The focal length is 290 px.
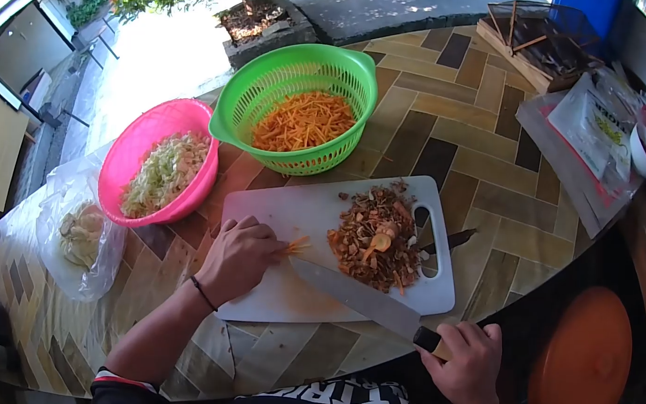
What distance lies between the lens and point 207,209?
0.449 m

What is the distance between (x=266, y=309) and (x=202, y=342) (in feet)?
0.366

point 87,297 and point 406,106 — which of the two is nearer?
point 87,297

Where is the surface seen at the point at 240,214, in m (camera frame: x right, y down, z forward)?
(-0.128, 0.020, 0.432)

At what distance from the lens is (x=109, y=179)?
421mm

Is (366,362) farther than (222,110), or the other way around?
(222,110)

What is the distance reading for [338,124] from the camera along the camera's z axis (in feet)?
1.459

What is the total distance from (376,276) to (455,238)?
0.133 meters

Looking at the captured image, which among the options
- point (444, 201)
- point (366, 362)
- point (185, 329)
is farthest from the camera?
point (444, 201)

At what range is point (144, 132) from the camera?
1.562 feet

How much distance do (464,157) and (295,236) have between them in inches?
12.12

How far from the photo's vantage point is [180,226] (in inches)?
17.39

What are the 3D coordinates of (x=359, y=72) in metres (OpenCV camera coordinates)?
(0.057, -0.187, 0.389)

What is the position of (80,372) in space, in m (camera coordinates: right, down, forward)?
(-0.443, 0.324, 0.320)

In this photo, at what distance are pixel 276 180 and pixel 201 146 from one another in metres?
0.150

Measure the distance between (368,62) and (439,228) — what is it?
25.4 cm

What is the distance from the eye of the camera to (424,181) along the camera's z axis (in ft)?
1.367

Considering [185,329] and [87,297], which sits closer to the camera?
[185,329]

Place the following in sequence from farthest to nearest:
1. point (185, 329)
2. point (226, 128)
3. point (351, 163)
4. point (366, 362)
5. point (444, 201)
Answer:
point (351, 163) > point (444, 201) > point (226, 128) > point (366, 362) > point (185, 329)

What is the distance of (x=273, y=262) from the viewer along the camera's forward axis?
378mm

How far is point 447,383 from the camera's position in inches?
10.08

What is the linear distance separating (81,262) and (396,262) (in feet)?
1.743

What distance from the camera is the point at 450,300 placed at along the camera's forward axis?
339mm
